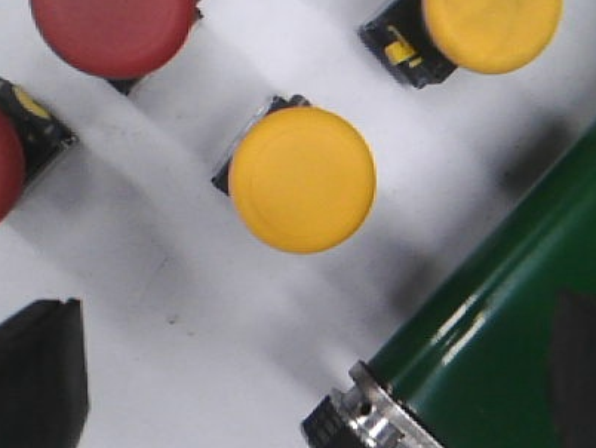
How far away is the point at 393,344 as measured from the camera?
0.695ft

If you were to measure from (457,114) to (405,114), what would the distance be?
0.065 ft

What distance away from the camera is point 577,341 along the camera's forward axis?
0.102 meters

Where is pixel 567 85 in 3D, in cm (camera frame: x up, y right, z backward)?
(5.2, 10.1, -26.8)

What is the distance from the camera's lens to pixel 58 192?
25.1cm

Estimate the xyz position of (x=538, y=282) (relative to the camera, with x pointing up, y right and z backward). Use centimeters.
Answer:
(-1.6, 6.8, -20.6)

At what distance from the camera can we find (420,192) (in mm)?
267

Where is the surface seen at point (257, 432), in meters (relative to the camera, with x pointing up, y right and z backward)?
(-0.076, -0.015, -0.274)

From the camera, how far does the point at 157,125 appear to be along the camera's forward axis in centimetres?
25.2

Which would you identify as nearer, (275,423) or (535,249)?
(535,249)

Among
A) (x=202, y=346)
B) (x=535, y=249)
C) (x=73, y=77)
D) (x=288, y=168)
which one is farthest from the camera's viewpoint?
(x=202, y=346)

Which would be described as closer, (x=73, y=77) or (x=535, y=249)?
(x=535, y=249)

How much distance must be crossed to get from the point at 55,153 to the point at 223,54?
0.222 feet

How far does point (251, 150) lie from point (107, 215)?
0.089 m

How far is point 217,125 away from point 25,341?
16.8cm

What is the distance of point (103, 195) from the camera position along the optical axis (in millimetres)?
253

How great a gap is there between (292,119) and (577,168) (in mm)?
85

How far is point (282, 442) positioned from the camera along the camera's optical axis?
0.276 meters

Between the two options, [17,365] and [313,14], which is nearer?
[17,365]

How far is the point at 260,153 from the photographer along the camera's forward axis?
0.604ft

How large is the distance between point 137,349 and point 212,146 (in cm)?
7.7

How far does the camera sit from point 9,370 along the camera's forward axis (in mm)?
88

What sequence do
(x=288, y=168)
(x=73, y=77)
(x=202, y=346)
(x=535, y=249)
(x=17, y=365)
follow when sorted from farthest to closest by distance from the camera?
(x=202, y=346), (x=73, y=77), (x=535, y=249), (x=288, y=168), (x=17, y=365)
